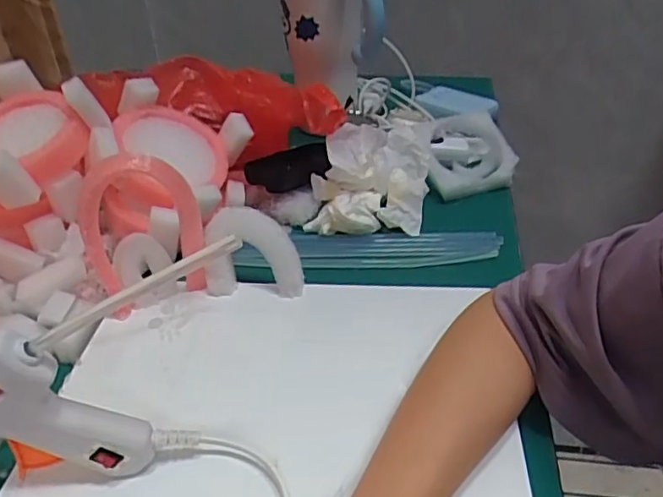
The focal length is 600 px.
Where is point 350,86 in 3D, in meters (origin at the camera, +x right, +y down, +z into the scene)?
(0.026, -0.216, 0.803)

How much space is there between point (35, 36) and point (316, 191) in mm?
514

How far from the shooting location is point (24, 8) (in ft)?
2.622

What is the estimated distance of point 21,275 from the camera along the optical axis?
50.0cm

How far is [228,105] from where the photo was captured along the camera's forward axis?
0.588 m

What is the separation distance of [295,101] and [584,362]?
1.209 ft

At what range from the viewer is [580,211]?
1357 mm

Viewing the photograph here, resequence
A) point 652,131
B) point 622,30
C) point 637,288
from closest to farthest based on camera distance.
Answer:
point 637,288 < point 622,30 < point 652,131

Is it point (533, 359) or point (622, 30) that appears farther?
point (622, 30)

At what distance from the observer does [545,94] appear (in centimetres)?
117.8

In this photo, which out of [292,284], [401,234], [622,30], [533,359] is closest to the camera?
[533,359]

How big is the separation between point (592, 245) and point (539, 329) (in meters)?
0.057

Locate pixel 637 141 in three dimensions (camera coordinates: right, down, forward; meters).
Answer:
(0.699, -0.245, 1.331)

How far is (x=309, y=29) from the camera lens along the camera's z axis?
698 mm

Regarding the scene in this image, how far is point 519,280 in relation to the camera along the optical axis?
1.237ft

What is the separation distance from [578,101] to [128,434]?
1.161 metres

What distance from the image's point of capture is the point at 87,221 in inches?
16.28

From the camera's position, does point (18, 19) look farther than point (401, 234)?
Yes

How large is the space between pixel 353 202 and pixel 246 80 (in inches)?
6.04

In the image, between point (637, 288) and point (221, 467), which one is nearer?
point (637, 288)

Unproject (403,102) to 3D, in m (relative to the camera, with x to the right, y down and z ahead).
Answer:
(0.092, -0.186, 0.761)

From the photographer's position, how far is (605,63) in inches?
47.20

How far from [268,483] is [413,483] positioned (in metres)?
0.090
